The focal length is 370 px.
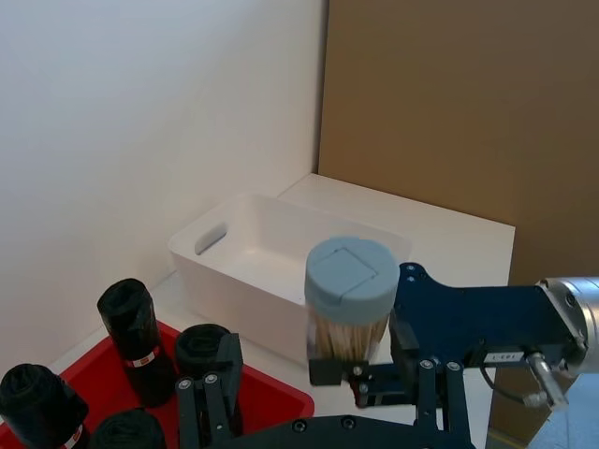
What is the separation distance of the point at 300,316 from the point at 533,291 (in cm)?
24.1

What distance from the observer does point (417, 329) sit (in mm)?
210

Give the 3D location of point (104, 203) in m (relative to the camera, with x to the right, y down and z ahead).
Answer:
(-0.249, -0.020, 0.464)

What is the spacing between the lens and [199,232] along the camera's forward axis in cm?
55.2

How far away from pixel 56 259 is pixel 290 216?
0.326 meters

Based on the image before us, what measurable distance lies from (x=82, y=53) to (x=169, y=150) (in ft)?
0.554

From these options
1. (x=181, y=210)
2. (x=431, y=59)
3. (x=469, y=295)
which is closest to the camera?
(x=469, y=295)

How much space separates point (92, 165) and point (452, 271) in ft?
1.901

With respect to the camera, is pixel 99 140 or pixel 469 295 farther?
pixel 99 140

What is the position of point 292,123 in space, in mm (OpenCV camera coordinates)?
(-20, -211, 819)

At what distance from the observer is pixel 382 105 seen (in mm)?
810

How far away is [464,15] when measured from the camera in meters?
0.665

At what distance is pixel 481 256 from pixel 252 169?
1.539 ft

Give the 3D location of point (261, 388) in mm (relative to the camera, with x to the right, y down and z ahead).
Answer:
(-41, 173, 376)

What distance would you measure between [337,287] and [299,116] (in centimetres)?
71.5

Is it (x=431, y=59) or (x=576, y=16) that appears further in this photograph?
(x=431, y=59)

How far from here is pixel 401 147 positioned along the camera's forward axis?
0.826 metres

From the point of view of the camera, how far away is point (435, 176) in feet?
2.675

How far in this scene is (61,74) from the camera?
14.82 inches

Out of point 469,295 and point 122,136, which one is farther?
point 122,136

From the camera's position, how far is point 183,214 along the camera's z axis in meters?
0.599

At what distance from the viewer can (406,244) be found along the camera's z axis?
0.522 m

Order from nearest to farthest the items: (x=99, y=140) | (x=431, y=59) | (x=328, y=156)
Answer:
(x=99, y=140), (x=431, y=59), (x=328, y=156)
